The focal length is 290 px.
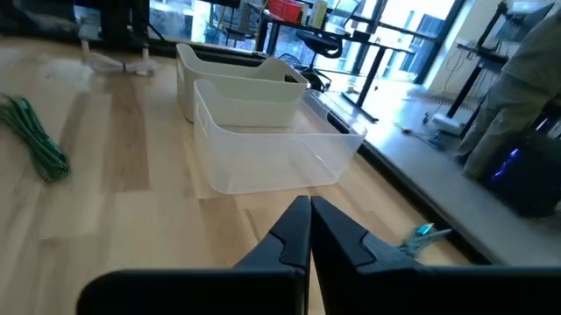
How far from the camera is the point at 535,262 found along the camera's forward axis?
1.79 metres

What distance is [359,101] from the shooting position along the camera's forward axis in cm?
338.0

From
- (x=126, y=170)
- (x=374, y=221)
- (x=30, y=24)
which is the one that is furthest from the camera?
(x=30, y=24)

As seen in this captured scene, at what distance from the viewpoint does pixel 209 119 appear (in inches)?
11.00

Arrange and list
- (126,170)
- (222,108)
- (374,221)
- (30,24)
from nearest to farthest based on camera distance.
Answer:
(126,170), (374,221), (222,108), (30,24)

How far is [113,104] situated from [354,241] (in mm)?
441

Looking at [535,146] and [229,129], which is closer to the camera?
[229,129]

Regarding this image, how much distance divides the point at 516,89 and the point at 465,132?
92.5 centimetres

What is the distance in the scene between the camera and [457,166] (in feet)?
8.92

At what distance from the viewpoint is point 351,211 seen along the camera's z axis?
0.35 m

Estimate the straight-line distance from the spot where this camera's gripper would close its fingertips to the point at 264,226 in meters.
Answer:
0.19

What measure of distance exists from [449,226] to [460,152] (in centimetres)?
279.6

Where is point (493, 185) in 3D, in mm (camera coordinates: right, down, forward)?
(1784, 226, 2419)

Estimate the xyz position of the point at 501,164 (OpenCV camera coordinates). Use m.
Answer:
(1.829, 0.045, 2.388)

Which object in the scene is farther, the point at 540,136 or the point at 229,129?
the point at 540,136

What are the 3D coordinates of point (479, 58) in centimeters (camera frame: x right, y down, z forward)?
(189.5, -98.4, 275.4)

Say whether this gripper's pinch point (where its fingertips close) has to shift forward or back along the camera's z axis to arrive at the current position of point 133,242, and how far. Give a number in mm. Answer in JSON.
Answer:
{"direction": "forward", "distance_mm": 126}

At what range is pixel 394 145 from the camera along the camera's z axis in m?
2.73

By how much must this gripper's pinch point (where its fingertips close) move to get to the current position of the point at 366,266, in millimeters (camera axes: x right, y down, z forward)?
(6, 3, -52)

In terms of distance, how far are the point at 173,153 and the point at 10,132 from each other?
166mm

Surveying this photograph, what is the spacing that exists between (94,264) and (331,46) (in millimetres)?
3339

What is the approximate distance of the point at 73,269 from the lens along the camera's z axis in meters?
0.20

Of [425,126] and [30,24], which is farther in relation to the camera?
[425,126]

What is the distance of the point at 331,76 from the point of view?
4031mm

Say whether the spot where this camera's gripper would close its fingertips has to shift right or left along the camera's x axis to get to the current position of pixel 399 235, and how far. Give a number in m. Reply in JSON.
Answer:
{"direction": "right", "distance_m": 0.121}

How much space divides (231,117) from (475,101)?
3.90 m

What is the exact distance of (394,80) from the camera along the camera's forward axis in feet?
15.01
